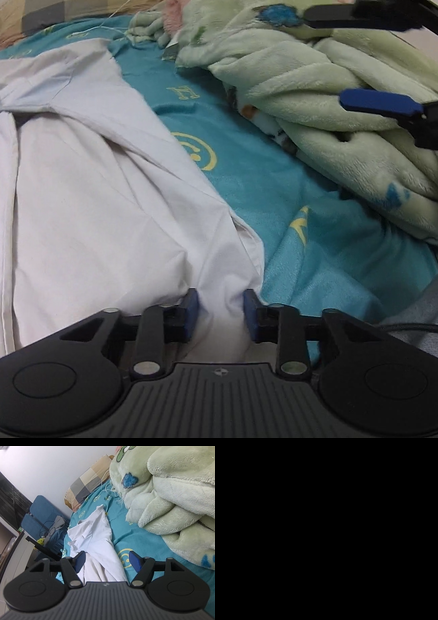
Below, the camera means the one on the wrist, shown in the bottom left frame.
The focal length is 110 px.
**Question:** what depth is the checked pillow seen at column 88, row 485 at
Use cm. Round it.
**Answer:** Estimated at 100 cm.

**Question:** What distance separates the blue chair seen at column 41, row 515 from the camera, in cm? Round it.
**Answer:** 135 cm from the camera.

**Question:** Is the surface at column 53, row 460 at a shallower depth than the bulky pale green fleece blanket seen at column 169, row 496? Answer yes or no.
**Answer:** no

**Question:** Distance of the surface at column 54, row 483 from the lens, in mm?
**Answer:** That's 1163 mm.

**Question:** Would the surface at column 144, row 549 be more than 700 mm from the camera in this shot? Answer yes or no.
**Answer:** no

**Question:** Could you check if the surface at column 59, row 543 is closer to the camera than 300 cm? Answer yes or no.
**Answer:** yes

